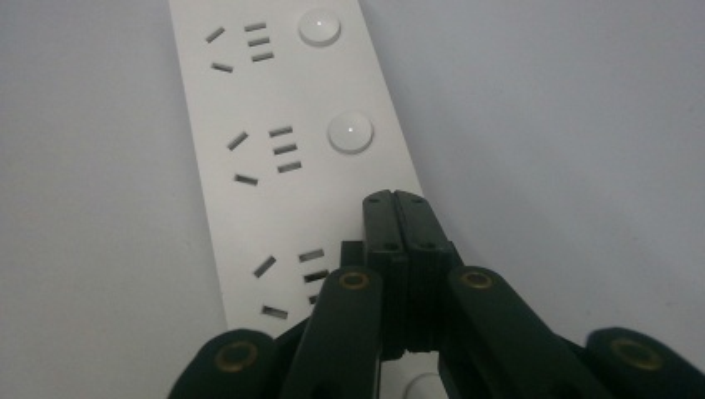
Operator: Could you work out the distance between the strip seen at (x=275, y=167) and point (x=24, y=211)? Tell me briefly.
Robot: Looks like 10.9 centimeters.
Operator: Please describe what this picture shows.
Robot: A dark robotic gripper is positioned over a white power strip with several sockets and round buttons, lying on a plain pale surface.
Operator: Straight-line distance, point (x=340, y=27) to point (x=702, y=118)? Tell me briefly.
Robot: ~15.9 centimeters
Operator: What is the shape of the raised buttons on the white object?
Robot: Round and domed
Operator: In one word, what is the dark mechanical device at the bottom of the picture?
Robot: Gripper
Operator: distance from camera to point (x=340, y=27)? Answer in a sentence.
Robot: That's 12.6 centimeters.
